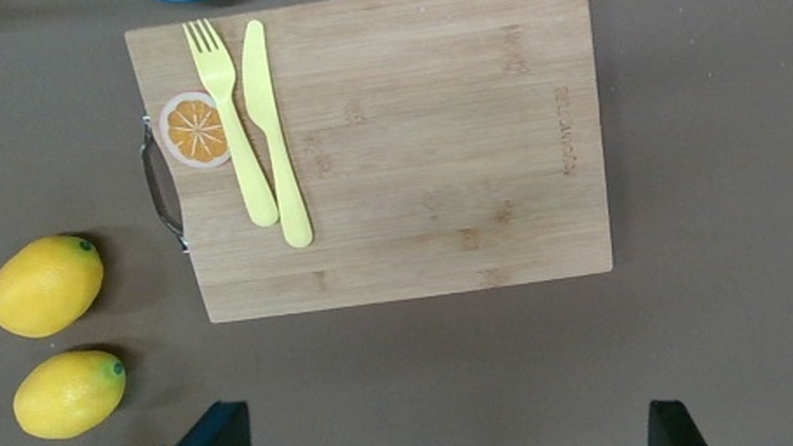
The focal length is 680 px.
the orange located at (192,131) side-to-side offset (centimeters; count right as positive):
-21.0
EE-frame vertical error the orange located at (192,131) (centimeters; count down as positive):
-5.5
the orange located at (192,131) distance along gripper axis (centimeters):
33.3
